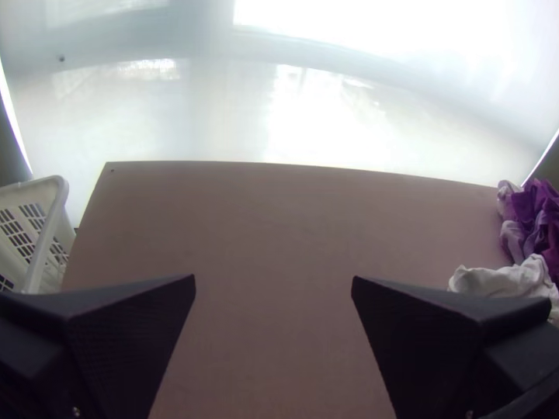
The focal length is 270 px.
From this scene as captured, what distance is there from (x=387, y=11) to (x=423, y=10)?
10.0 centimetres

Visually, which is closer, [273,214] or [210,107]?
[273,214]

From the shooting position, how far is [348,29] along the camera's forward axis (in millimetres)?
462

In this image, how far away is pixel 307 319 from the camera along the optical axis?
1.012ft

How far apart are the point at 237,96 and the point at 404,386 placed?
1.903 ft

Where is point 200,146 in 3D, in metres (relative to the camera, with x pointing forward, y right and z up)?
(0.612, -0.188, 0.153)

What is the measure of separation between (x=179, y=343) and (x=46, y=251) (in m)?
0.229

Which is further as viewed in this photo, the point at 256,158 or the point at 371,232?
the point at 256,158

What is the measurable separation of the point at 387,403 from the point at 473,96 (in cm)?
80.3

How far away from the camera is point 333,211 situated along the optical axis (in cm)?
43.6

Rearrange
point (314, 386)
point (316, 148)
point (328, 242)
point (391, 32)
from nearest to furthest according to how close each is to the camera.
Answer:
point (314, 386) → point (328, 242) → point (391, 32) → point (316, 148)

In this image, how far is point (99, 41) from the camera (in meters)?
0.370

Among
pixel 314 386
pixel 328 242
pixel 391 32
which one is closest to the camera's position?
pixel 314 386

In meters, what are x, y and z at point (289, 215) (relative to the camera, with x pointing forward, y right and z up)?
(0.415, 0.015, -0.009)

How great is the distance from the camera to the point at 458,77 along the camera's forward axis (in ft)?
1.791

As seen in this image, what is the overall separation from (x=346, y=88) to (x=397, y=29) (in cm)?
19.8

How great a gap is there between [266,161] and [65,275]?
1.717 ft

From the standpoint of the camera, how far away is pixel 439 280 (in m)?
0.377

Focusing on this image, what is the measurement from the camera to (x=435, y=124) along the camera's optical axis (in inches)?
25.52

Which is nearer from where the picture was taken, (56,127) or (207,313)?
(207,313)

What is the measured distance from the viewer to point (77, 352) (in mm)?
38

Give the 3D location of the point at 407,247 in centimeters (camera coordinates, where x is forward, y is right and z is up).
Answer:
(41.1, 21.5, -6.4)

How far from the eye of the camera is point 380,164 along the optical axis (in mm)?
725
